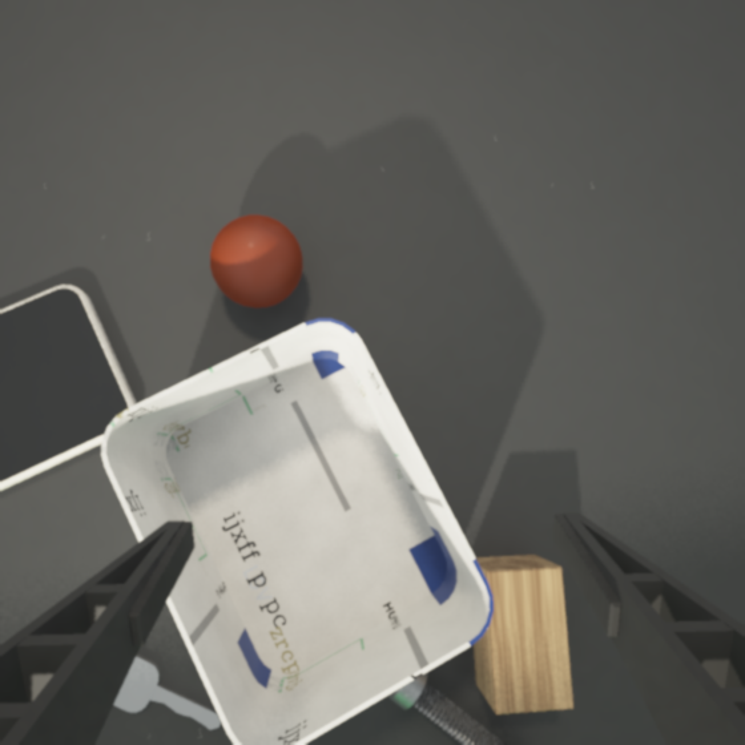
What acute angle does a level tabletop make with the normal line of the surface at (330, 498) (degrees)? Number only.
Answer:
90
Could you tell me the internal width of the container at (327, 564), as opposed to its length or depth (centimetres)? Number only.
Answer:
10
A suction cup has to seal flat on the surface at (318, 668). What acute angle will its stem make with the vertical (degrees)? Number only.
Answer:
90
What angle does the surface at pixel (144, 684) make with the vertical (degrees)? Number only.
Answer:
90
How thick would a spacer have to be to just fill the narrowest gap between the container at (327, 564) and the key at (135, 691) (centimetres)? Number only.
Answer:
3
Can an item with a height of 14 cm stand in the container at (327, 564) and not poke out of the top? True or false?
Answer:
false
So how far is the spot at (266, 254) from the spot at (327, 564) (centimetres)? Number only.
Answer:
15
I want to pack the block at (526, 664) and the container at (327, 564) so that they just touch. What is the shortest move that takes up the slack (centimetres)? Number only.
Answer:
1
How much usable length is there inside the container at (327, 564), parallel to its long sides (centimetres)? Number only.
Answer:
12
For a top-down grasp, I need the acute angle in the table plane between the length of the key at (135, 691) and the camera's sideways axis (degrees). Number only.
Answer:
25
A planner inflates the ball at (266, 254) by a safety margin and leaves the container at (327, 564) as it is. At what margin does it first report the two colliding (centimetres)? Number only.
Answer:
3
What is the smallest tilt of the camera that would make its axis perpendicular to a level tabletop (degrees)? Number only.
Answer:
10
